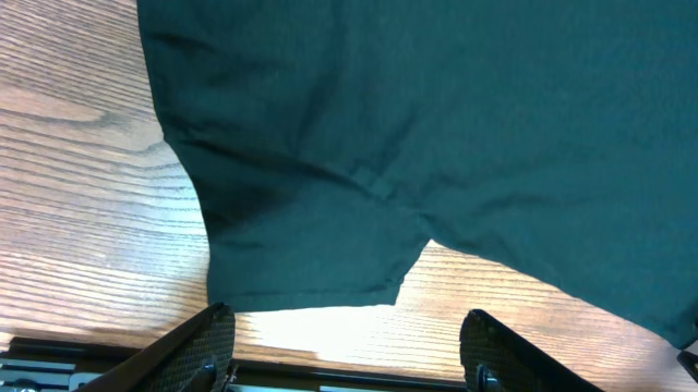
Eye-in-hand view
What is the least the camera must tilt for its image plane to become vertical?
approx. 61°
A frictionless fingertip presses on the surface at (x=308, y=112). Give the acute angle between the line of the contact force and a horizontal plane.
approx. 89°
